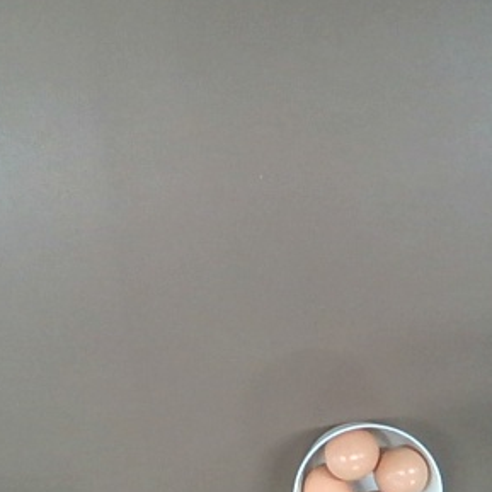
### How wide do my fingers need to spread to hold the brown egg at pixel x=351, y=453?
Just about 4 cm.

